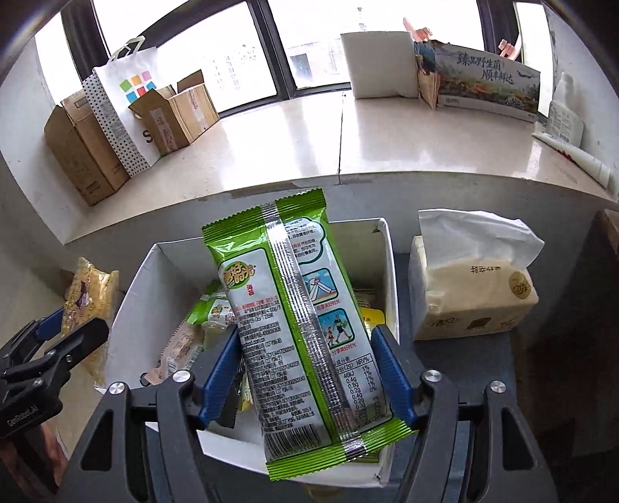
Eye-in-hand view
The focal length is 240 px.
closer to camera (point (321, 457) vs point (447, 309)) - point (321, 457)
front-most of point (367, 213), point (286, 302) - point (286, 302)
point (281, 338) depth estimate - 107 mm
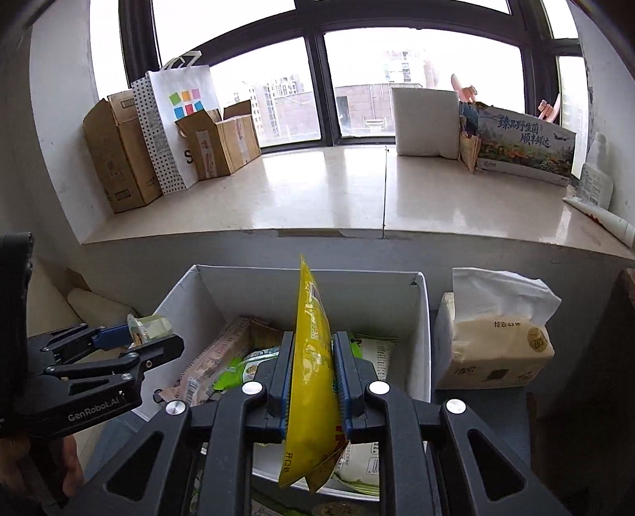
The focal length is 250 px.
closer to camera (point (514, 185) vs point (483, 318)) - point (483, 318)
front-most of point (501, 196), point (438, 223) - point (438, 223)
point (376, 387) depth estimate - 72 mm
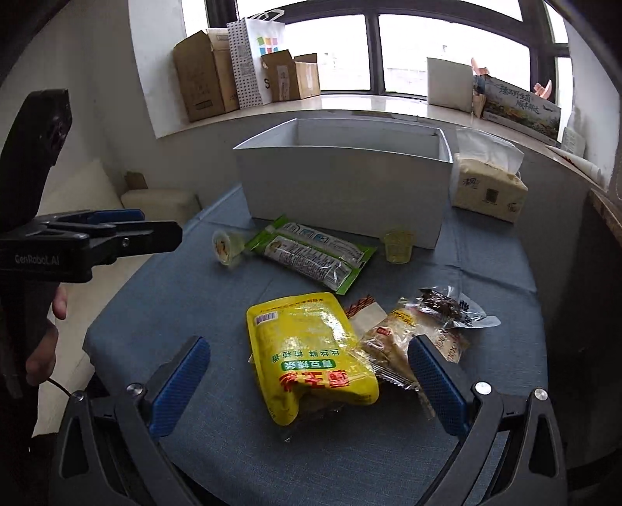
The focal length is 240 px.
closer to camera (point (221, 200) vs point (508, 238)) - point (508, 238)
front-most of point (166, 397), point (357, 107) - point (166, 397)
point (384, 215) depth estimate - 276 mm
